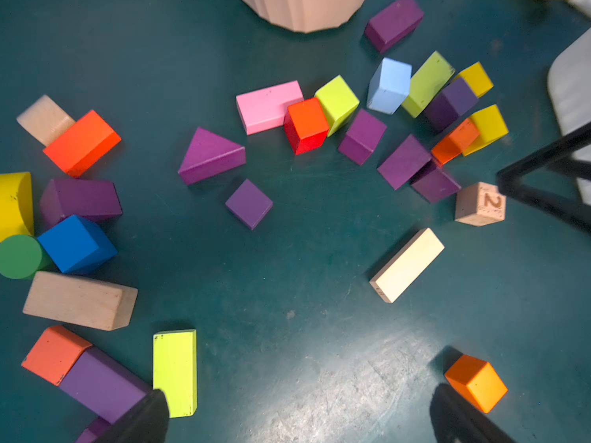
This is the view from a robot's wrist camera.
forward end effector travel left to the orange cube seen at 472,377	9.4 cm
the purple brick seen at 390,25 left-right relation to gripper	Right
pre-approach fingertip alignment for the purple cube seen at 367,129	6.3 cm to the right, 6.6 cm up
L/R of the orange cube seen at 472,377 w.r.t. gripper	Right
up-down alignment to the purple brick seen at 390,25, tool frame	15.0 cm up
